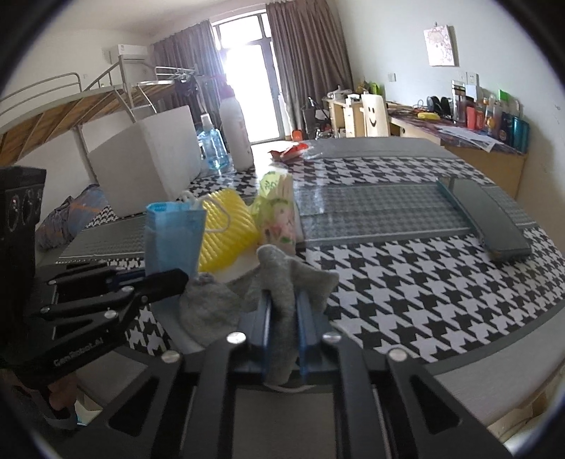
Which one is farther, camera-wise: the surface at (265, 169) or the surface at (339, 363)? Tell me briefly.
Probably the surface at (265, 169).
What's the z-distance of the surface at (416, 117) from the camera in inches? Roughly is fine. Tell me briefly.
Roughly 30 in.
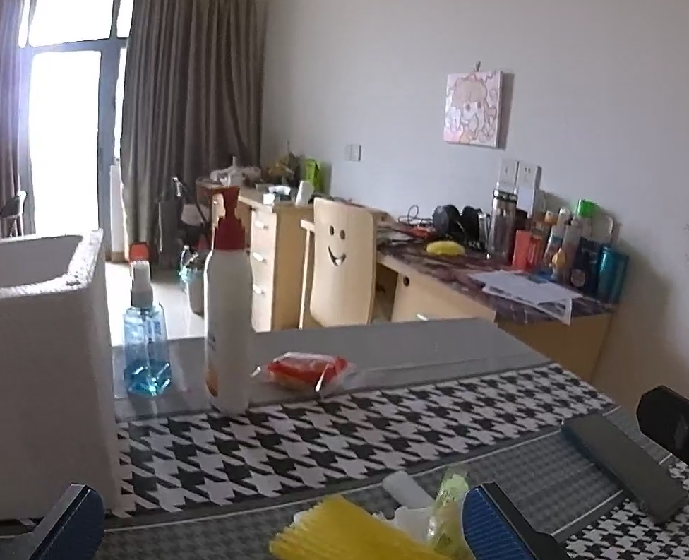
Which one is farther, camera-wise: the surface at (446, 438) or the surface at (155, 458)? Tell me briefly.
Probably the surface at (446, 438).
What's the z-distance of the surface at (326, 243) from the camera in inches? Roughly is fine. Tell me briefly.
Roughly 53 in.
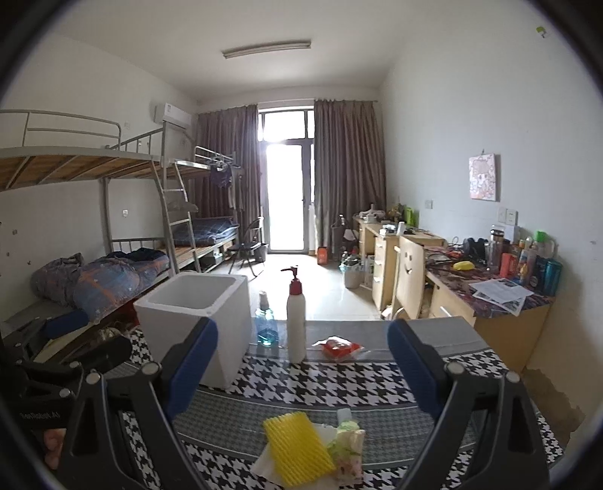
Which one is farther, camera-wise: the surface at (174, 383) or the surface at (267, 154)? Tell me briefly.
Probably the surface at (267, 154).
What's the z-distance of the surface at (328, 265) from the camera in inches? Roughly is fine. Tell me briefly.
Roughly 135 in.
